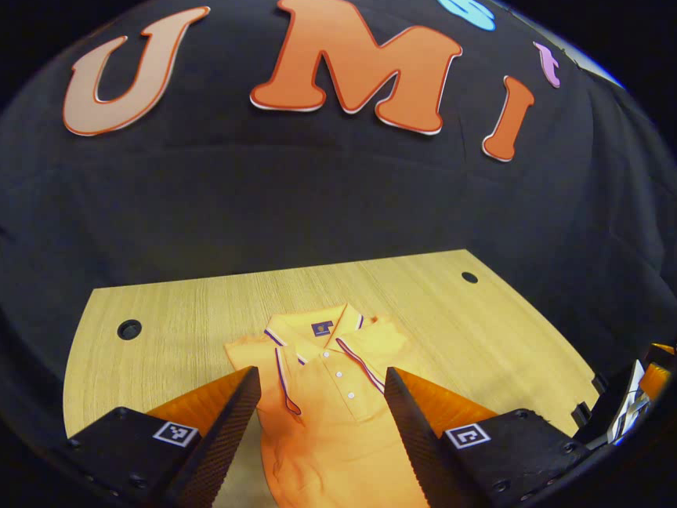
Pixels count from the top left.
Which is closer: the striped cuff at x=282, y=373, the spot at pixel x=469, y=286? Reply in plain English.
Pretty sure it's the striped cuff at x=282, y=373.
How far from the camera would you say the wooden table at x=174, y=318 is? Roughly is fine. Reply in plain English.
Approximately 42 cm.
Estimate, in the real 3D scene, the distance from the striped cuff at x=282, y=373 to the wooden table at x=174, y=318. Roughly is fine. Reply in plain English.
About 27 cm, straight-line.
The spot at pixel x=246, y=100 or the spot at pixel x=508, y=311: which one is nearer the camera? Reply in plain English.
The spot at pixel x=246, y=100.
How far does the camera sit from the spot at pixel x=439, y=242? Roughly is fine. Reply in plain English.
77 cm from the camera.
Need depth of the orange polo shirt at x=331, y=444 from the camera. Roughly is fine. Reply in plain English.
Roughly 25 cm from the viewpoint.
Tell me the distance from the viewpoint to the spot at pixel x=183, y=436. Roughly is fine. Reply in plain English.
Approximately 5 cm.
